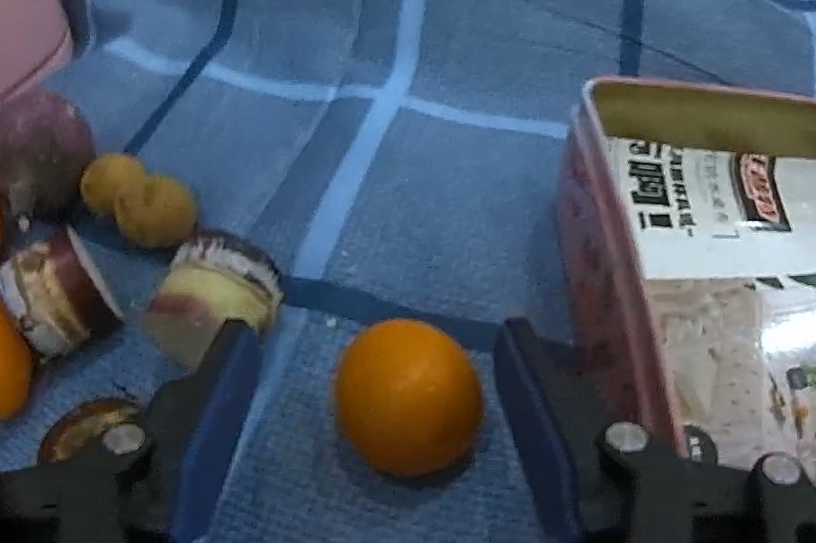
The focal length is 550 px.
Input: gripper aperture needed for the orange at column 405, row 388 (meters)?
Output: About 0.034 meters across.
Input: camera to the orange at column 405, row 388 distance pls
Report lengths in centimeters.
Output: Roughly 11.4 centimeters from the viewpoint.
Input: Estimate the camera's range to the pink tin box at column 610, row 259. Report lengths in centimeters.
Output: Roughly 12.9 centimeters.
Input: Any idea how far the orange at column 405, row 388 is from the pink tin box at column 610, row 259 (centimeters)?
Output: I get 6.0 centimeters.
